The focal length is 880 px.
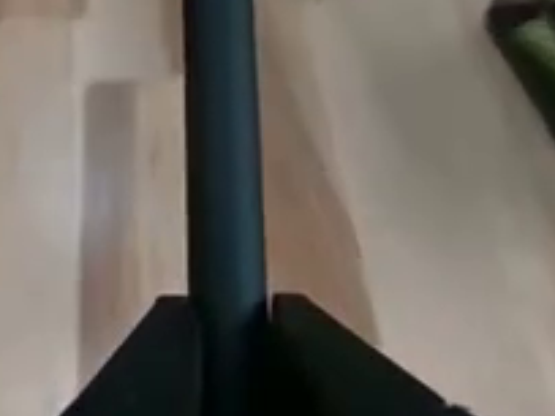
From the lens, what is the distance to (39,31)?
1.137 ft

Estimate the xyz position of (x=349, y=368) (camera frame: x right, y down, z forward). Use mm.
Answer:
(6, 15, 85)

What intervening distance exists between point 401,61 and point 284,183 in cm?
8.2

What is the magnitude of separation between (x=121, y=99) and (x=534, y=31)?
159mm

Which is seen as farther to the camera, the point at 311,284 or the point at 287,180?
the point at 287,180

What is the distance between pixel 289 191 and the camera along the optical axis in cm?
30.1

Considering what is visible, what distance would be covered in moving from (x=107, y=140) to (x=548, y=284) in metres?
0.15

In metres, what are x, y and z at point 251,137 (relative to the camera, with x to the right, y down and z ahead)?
(-0.003, -0.009, 0.107)

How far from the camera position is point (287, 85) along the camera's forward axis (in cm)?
33.6

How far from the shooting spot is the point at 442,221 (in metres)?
0.30

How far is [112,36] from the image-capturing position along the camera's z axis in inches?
13.69

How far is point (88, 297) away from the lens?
0.26 m

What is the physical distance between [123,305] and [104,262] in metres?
0.02

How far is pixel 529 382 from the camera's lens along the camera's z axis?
0.854 ft

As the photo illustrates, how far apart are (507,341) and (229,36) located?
186 millimetres

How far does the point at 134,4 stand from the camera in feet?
1.19

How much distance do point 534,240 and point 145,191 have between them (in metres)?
0.13

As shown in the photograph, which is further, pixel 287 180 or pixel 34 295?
pixel 287 180

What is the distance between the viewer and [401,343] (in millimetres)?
265

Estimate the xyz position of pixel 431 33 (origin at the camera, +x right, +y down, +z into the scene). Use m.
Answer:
(0.061, -0.070, 0.364)
